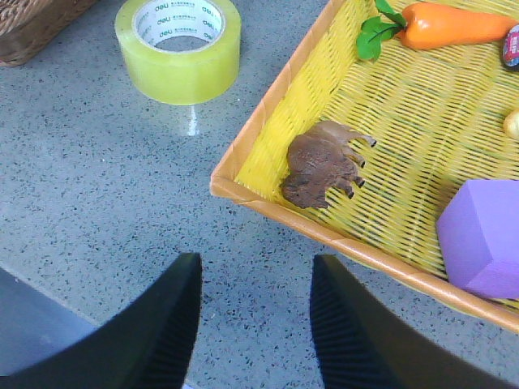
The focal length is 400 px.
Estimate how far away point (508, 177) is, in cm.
33.7
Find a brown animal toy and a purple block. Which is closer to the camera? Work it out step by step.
Brown animal toy: at (324, 162), depth ≈ 29.2 cm
Purple block: at (483, 234), depth ≈ 24.3 cm
Depths: 24.3 < 29.2
Answer: purple block
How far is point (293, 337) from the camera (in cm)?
27.3
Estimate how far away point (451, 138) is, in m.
0.354
